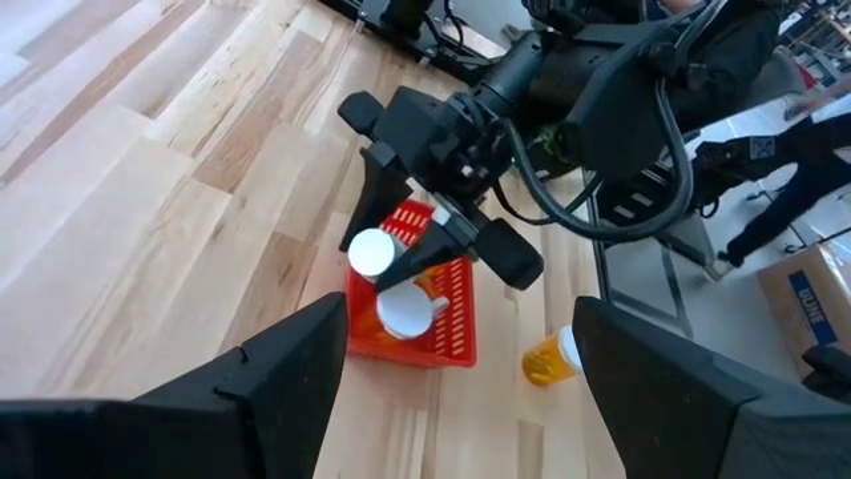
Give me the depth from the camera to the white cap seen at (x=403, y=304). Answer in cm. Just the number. 32.9
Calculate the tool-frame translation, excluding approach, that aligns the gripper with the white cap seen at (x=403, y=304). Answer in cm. 3.0 to the left and 10.0 down
